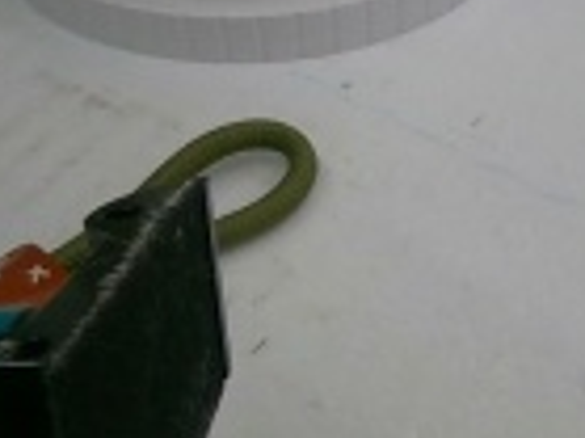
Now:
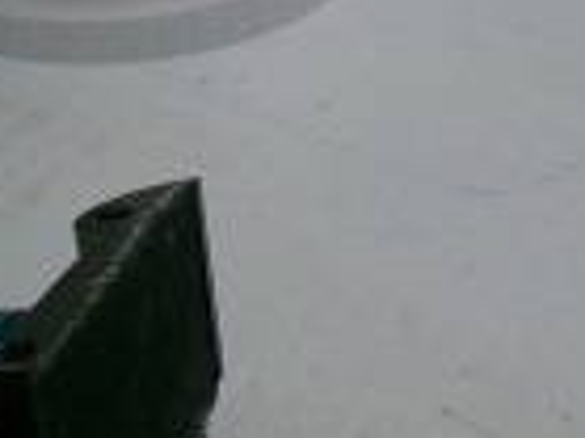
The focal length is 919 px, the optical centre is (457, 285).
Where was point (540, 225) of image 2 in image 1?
out of view
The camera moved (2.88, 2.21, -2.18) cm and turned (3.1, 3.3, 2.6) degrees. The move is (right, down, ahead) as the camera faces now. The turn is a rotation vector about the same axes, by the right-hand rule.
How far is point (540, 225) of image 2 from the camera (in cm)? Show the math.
Same point in image 1: out of view, so can't triangulate
Depth by eye ≈ 23.8 cm
